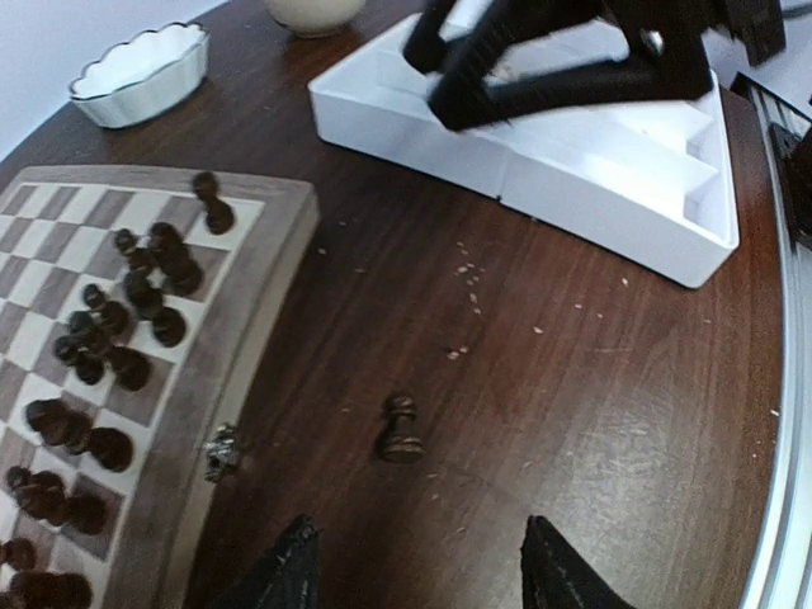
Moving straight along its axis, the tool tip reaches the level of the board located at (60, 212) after 0.154 m.
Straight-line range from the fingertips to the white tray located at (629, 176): 0.266 m.
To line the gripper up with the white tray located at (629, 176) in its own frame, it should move 0.143 m to the right and 0.068 m up.
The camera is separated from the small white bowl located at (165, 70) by 0.265 m.
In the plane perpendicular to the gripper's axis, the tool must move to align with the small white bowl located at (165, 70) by 0.208 m to the left and 0.160 m up.
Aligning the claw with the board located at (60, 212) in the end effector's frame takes 0.240 m to the left and 0.064 m up.
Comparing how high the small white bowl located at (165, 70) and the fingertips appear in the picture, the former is higher.
